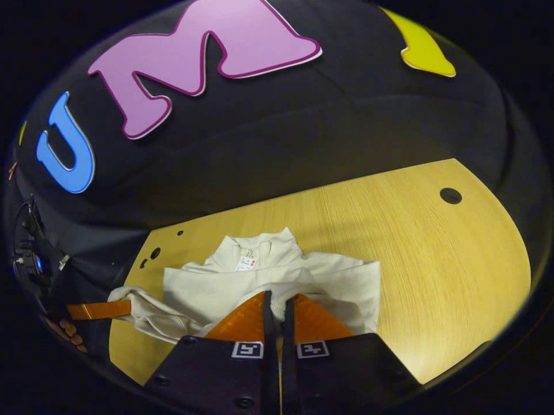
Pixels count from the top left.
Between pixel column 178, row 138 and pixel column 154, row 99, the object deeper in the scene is pixel column 178, row 138.
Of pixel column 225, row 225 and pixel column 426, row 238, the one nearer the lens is pixel column 426, row 238.
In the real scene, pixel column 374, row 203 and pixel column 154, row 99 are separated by 53.6 cm, point to point.
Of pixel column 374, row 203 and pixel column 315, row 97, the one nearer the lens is pixel column 315, row 97.
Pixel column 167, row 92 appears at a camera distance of 20.9 cm.
